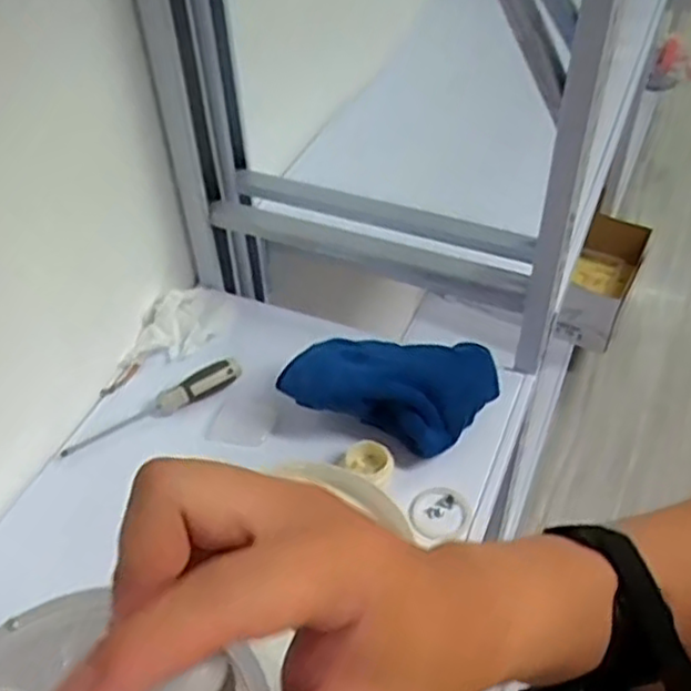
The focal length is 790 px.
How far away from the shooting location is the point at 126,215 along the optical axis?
2.668ft

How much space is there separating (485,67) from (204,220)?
0.351 m

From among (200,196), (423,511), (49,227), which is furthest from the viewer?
(200,196)

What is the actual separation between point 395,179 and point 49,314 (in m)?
0.415

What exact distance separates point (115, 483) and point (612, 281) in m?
1.701

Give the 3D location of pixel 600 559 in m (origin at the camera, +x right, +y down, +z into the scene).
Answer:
(0.104, 0.087, 0.310)

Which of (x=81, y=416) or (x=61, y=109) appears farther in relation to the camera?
(x=81, y=416)

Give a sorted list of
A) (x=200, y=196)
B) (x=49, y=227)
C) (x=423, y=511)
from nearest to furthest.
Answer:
(x=423, y=511) → (x=49, y=227) → (x=200, y=196)

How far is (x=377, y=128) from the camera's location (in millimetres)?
883

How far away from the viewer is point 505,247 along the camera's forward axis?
0.809 meters

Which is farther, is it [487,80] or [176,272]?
[176,272]

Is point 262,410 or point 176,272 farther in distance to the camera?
point 176,272

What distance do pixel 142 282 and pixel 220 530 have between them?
0.671 m

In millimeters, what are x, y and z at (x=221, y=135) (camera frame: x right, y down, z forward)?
(-130, -220, 850)

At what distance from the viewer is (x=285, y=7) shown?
82.9 cm

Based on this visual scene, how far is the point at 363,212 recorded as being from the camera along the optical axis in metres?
0.873

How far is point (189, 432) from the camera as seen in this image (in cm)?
78.0

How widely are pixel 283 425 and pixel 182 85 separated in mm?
341

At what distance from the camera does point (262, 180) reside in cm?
91.6

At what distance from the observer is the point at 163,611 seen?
182 mm

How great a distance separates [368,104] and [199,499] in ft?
2.360

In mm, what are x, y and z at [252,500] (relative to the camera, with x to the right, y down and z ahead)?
(-26, 44, 219)

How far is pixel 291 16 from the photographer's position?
832mm
